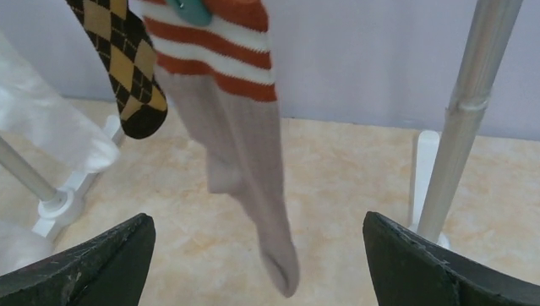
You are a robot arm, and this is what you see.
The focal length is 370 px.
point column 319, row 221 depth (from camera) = 49.1 cm
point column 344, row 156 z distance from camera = 55.6 cm
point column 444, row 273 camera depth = 8.4 cm
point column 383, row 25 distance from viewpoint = 47.9 cm
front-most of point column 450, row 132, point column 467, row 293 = point column 467, row 293
